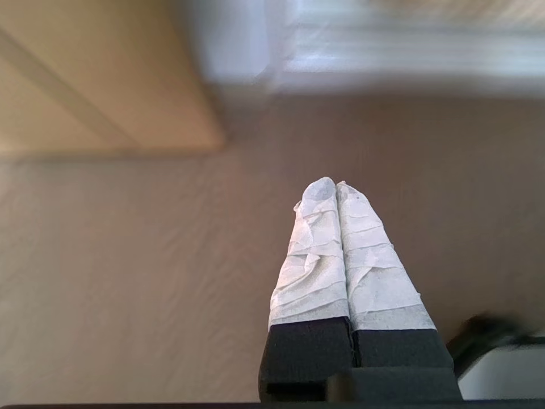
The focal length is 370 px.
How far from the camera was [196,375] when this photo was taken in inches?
25.50

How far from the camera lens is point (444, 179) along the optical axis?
0.698 metres

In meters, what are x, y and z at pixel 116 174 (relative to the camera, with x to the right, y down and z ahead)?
(-0.289, -0.056, 0.706)

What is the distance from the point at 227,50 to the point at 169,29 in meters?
0.232

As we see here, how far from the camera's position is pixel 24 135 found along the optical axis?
61.6 centimetres

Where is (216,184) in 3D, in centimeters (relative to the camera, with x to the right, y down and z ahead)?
(-10.3, -3.7, 70.1)

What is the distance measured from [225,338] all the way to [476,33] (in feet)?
2.379

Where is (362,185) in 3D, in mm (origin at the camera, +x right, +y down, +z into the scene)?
(174, -36, 704)

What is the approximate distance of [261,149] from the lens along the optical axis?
27.98 inches

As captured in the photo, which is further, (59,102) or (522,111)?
(522,111)

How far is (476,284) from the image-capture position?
66.5 cm

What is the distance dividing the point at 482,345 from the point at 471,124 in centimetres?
47.2

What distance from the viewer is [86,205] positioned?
697mm

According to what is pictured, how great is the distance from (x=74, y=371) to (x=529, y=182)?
2.985 ft

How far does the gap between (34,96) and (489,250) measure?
77.2 centimetres

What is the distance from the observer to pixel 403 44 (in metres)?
0.667

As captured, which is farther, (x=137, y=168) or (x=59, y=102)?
(x=137, y=168)

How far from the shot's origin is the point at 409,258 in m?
0.675

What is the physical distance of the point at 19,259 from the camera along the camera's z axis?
26.89 inches

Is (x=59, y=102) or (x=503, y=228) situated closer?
(x=59, y=102)

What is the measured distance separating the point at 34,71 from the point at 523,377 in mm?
653
